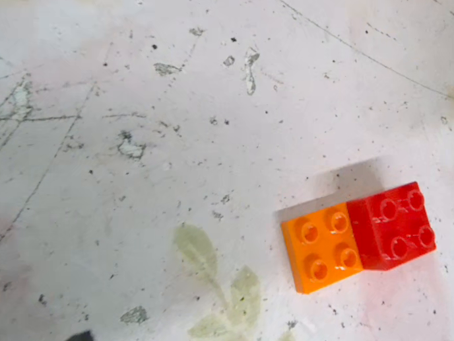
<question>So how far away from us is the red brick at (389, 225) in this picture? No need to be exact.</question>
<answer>200 millimeters</answer>
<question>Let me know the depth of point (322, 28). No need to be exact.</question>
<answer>239 millimeters</answer>
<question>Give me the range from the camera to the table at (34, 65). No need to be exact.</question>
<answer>202 millimeters</answer>
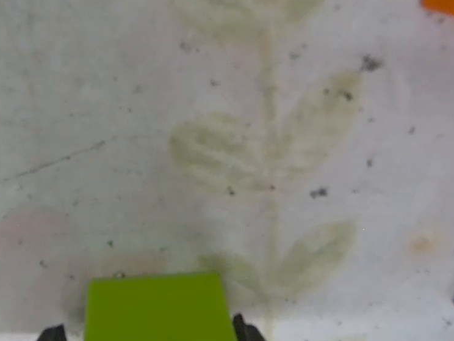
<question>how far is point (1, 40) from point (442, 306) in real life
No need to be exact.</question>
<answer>128 millimeters</answer>
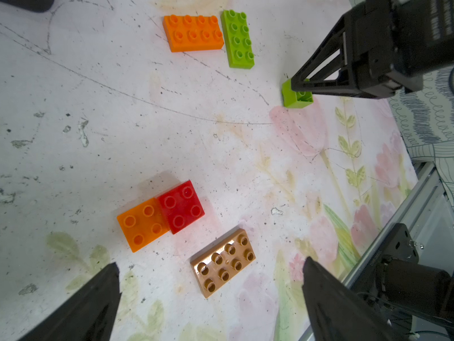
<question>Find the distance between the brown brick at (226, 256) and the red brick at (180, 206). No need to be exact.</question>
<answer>74 millimeters</answer>
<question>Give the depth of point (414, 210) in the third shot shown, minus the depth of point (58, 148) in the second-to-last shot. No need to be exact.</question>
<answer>321 millimeters</answer>
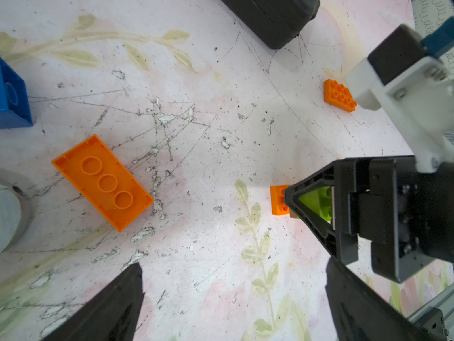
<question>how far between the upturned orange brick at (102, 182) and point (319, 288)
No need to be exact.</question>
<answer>267 millimeters</answer>
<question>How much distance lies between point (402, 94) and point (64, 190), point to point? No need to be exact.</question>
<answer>249 millimeters</answer>
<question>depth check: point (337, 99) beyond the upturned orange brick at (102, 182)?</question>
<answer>yes</answer>
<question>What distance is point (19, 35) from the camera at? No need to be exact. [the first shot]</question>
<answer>202 millimeters</answer>
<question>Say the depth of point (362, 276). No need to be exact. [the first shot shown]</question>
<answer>224 millimeters</answer>
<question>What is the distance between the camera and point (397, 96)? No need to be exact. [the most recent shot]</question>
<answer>127 millimeters</answer>
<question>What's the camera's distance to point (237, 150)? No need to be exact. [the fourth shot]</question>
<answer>211 millimeters</answer>
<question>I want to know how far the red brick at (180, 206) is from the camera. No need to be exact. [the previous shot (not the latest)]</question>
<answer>158 millimeters</answer>
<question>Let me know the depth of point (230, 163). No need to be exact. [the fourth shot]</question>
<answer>205 millimeters</answer>
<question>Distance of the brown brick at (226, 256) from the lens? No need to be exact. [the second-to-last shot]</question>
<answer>195 millimeters</answer>
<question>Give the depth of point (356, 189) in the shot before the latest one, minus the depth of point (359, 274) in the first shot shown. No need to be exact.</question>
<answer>102 millimeters</answer>
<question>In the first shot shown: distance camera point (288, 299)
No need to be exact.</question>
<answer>213 millimeters</answer>
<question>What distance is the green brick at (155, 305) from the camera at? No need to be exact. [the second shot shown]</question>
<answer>93 millimeters</answer>
